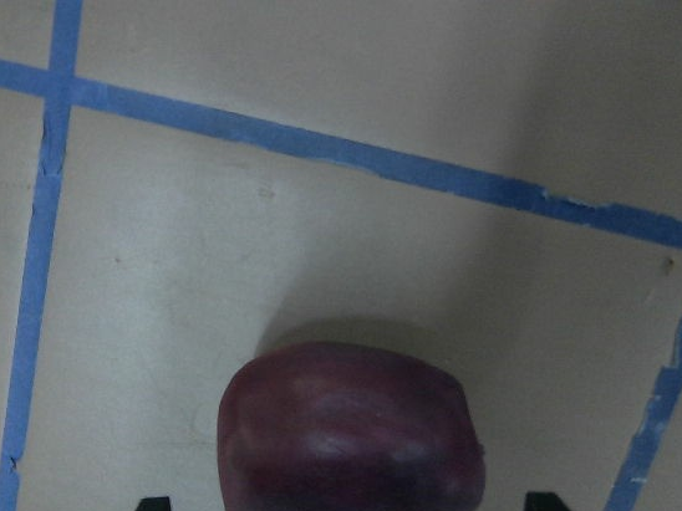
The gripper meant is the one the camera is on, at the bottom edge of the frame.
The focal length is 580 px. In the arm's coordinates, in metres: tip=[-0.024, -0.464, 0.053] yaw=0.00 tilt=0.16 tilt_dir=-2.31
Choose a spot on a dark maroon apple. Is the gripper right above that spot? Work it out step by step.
Dark maroon apple: pixel (350, 450)
Where the gripper would land: (345, 489)
Error right in the picture ≈ 0.002 m
Error up in the picture ≈ 0.011 m
Picture right, in the arm's axes = (cos(yaw), sin(yaw)) = (cos(0.00), sin(0.00)) = (1.000, 0.000)
Picture up, in the arm's axes = (-sin(yaw), cos(yaw)) = (0.000, 1.000)
Move = error right × picture right + error up × picture up = 0.002 × (1.000, 0.000) + 0.011 × (0.000, 1.000) = (0.002, 0.011) m
New position = tip + move = (-0.024, -0.464) + (0.002, 0.011) = (-0.022, -0.453) m
Distance to move = √(0.002² + 0.011²) = 0.011 m
Lined up (within 0.02 m)? 0.011 < 0.02, so yes
